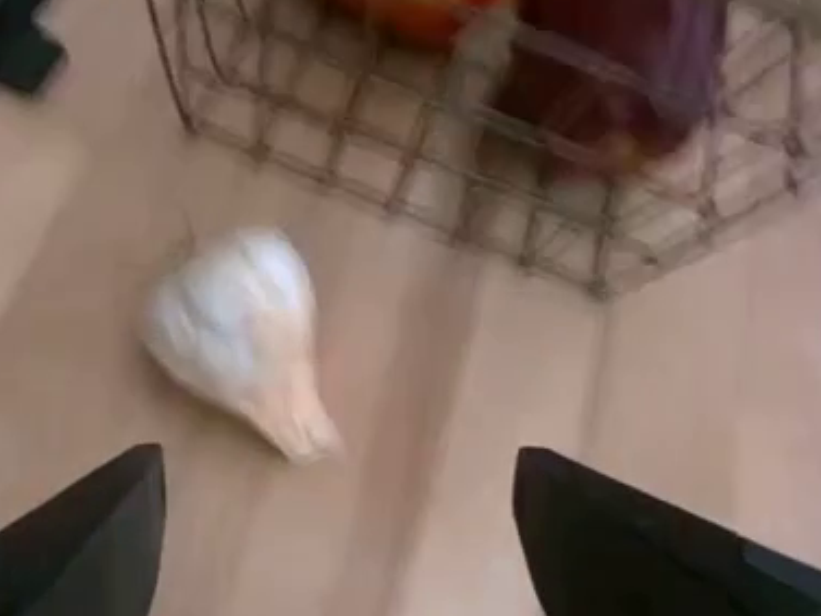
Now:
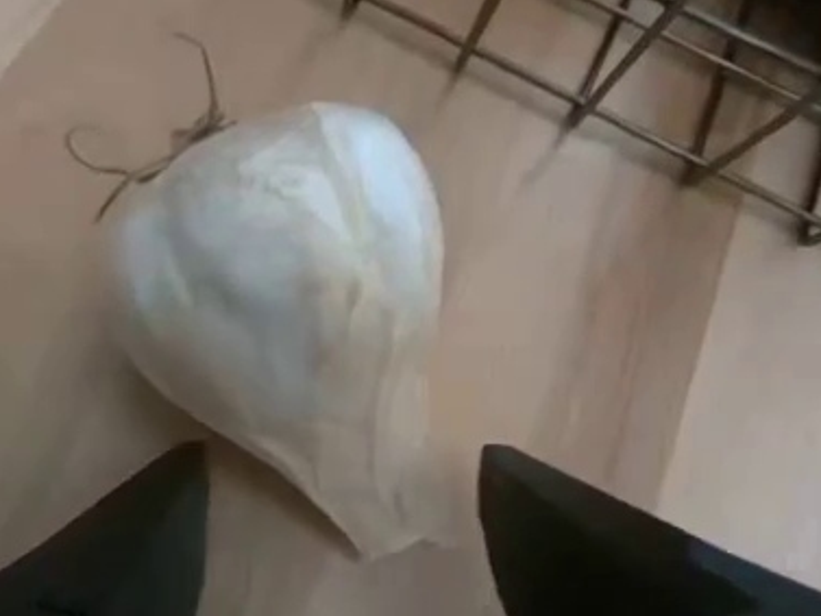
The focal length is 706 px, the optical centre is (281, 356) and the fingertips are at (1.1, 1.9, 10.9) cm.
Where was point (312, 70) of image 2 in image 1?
[238, 198]
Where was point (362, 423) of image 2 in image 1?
[284, 386]
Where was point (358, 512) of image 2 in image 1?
[285, 432]
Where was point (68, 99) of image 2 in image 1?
[100, 226]
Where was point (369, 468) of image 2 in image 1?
[289, 409]
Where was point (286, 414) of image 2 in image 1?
[246, 384]
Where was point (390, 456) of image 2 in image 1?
[299, 403]
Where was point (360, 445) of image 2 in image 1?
[284, 397]
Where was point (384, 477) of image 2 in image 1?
[297, 414]
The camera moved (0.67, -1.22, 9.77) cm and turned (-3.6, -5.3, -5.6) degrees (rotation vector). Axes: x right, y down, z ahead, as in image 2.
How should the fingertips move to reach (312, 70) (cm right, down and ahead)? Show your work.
Match in image 1: (238, 198)
Lens distortion: small
Without the rotation = (238, 198) rotated by (3.6, 5.3, 5.6) degrees = (321, 150)
Shift in y = 150 - 70 = 80 px
Pixels from centre = 150 - 356 = -206 px
Depth = (focal length * move down - pixels from centre * move ahead) / shift = (706 * (-1.22) - (-206) * 9.77) / 80 = (-861.32 - (-2012.62)) / 80 = 1151.3 / 80 = 14.4 cm
Right of the camera = (x - centre x) * depth / focal length = (312 - 281) * 14.4 / 706 = 0.6 cm
Down from the camera = (y - centre y) * depth / focal length = (70 - 356) * 14.4 / 706 = -5.8 cm
Offset = (right, down, depth) - fingertips = (0.6, -5.8, 14.4) - (1.1, 1.9, 10.9) = (-0.5, -7.7, 3.5) cm
Between the fingers? no
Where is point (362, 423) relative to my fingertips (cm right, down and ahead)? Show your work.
Match in image 1: (284, 386)
Lens distortion: small
Without the rotation = (284, 386) rotated by (3.6, 5.3, 5.6) degrees = (349, 345)
Shift in y = 345 - 423 = -78 px
Pixels from centre = 345 - 356 = -11 px
Depth = (focal length * move down - pixels from centre * move ahead) / shift = (706 * (-1.22) - (-11) * 9.77) / (-78) = (-861.32 - (-107.47)) / (-78) = -753.85 / (-78) = 9.7 cm
Right of the camera = (x - centre x) * depth / focal length = (362 - 281) * 9.7 / 706 = 1.1 cm
Down from the camera = (y - centre y) * depth / focal length = (423 - 356) * 9.7 / 706 = 0.9 cm
Offset = (right, down, depth) - fingertips = (1.1, 0.9, 9.7) - (1.1, 1.9, 10.9) = (0.0, -1.0, -1.2) cm
Between the fingers? maybe
